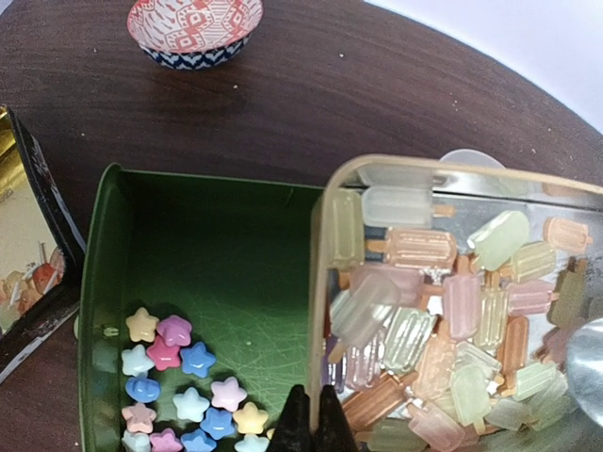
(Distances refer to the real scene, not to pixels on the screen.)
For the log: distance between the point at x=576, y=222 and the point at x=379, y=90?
24 cm
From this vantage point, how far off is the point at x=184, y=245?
21 cm
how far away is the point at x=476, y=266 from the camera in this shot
11 cm
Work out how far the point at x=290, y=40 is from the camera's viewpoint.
29 cm
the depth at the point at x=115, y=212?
17 cm
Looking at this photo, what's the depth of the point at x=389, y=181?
11 cm
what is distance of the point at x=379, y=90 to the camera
30 cm
